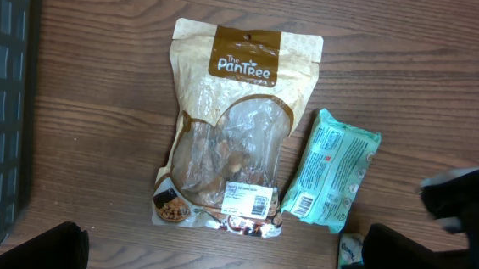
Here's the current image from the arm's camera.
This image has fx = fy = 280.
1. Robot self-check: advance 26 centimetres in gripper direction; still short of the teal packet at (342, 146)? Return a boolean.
False
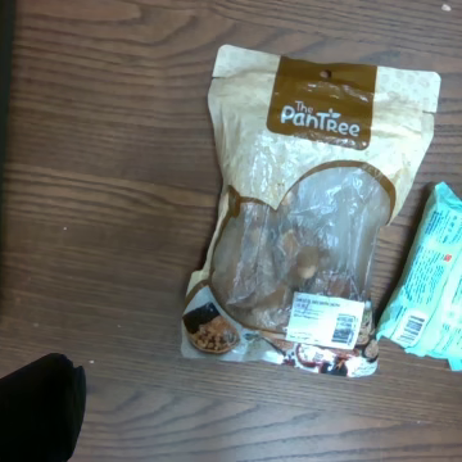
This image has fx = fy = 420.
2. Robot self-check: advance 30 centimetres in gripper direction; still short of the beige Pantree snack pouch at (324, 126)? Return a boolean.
False
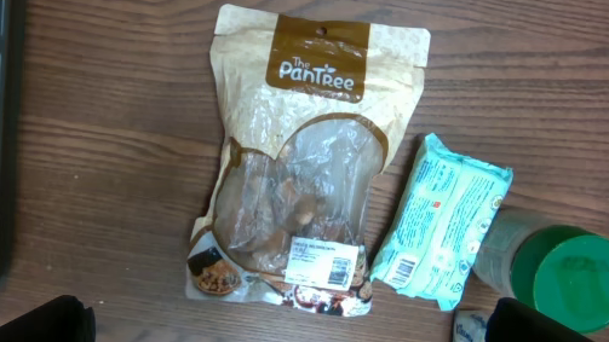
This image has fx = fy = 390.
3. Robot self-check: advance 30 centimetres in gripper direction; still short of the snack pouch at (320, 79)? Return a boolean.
False
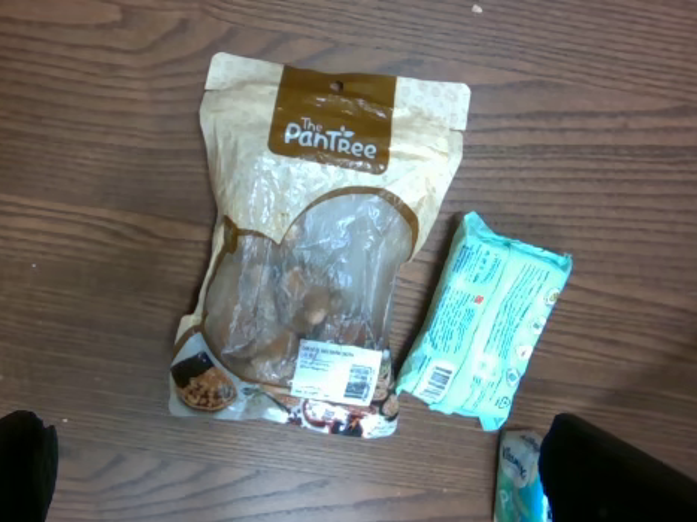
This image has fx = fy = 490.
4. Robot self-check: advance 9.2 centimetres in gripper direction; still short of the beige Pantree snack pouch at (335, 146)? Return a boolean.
True
